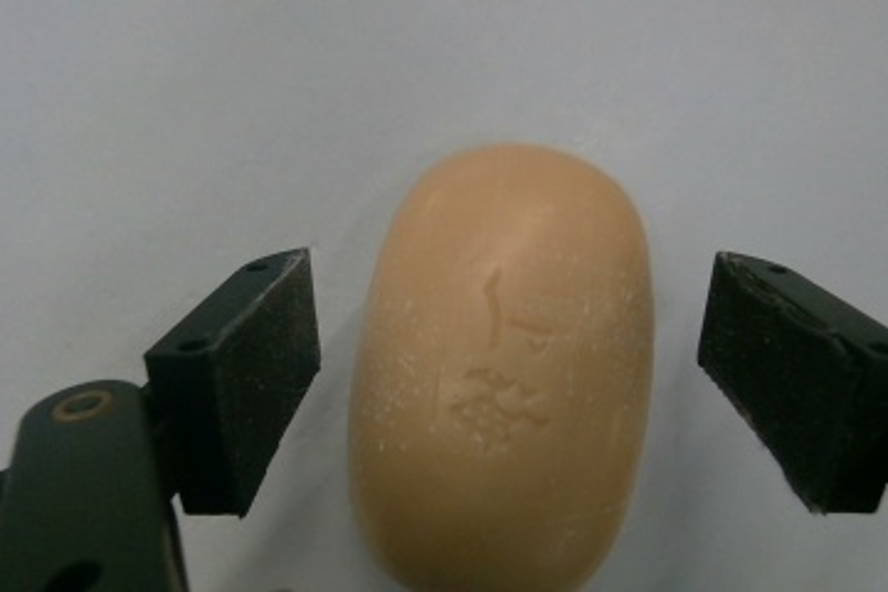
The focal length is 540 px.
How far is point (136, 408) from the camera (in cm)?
6.8
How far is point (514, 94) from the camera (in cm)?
13.3
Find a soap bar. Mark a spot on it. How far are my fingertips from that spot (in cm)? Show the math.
Where the fingertips would meet: at (499, 273), depth ~ 10.8 cm
Soap bar: at (499, 400), depth ~ 9.4 cm
Ahead = object depth - fingertip depth = 9.4 - 10.8 = -1.4 cm
Right of the fingertips ~ -0.1 cm
Down from the fingertips ~ 2.3 cm
Distance = sqrt(ahead**2 + right**2 + down**2) = sqrt((-1.4)**2 + (-0.1)**2 + 2.3**2) = 2.7 cm
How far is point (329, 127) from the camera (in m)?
0.131
